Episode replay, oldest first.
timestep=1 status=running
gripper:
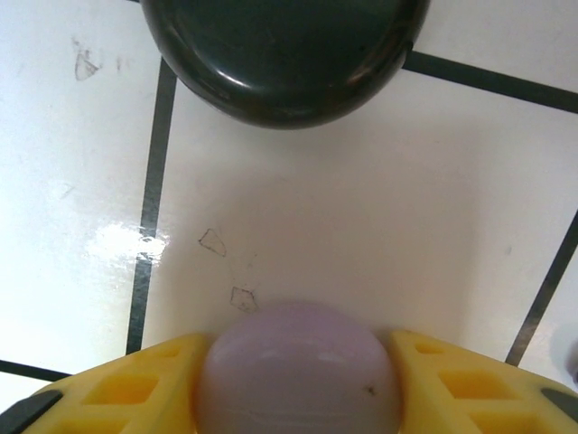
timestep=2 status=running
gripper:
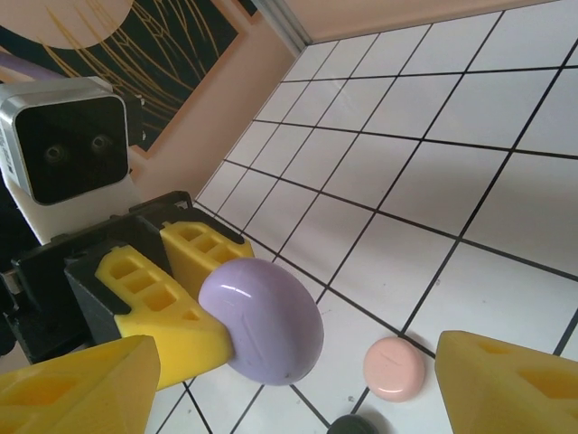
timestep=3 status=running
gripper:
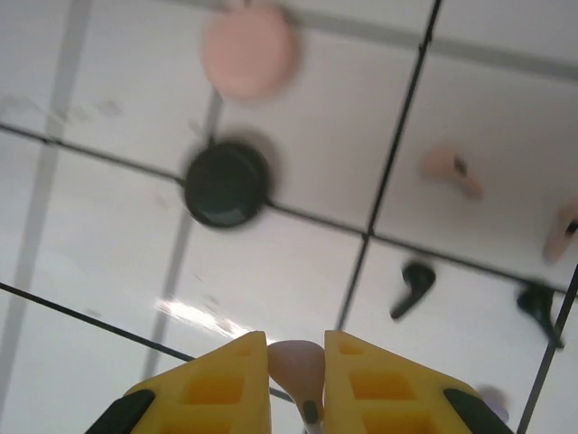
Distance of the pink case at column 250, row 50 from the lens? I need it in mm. 175 mm, roughly.
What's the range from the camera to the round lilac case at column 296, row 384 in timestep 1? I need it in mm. 76 mm or so.
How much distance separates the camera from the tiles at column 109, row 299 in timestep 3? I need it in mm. It's about 218 mm away.
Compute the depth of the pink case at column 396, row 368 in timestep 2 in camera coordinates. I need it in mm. 277 mm.
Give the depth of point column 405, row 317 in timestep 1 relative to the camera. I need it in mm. I'd estimate 91 mm.
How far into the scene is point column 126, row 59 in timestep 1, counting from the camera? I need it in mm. I'd estimate 74 mm.
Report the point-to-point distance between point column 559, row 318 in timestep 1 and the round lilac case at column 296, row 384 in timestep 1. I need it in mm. That's roughly 69 mm.
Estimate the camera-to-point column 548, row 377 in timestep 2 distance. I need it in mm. Around 69 mm.
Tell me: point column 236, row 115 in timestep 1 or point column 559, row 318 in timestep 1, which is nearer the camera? The nearer one is point column 236, row 115 in timestep 1.
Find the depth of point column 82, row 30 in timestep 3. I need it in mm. Close to 212 mm.
